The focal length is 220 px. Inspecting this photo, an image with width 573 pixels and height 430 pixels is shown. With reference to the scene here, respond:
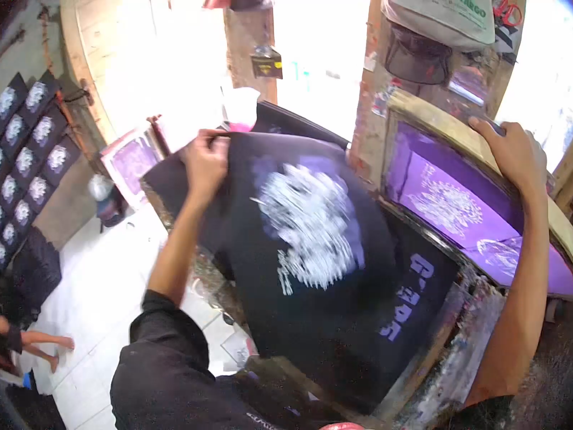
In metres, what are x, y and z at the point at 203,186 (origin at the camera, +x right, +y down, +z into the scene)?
(-0.149, -0.050, 0.371)

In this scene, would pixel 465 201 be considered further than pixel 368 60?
No

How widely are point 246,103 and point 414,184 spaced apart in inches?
27.77

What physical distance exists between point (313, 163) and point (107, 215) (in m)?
1.701

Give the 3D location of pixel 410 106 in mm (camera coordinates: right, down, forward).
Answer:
(173, -152, 245)

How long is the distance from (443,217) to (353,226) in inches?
9.21

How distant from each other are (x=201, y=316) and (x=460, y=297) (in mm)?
1140

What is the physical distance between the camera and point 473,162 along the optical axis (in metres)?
0.213

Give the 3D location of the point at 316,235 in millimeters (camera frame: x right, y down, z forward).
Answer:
(59, 41, 435)

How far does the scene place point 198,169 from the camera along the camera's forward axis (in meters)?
0.369

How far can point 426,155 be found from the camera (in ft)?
0.960

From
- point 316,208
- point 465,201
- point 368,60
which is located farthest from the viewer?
point 368,60

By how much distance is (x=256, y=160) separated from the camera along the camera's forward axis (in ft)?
1.427

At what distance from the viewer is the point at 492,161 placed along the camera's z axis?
18.6cm

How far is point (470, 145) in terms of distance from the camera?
20.4cm

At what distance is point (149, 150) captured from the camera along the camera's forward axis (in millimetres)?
1353

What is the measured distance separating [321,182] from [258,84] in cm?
73.3

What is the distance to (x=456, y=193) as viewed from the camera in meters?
0.303

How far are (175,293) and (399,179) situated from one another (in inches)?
20.75

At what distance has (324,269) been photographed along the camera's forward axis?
443 millimetres

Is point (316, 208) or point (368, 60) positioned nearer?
point (316, 208)

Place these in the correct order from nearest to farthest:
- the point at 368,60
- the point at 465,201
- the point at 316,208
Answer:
the point at 465,201 < the point at 316,208 < the point at 368,60
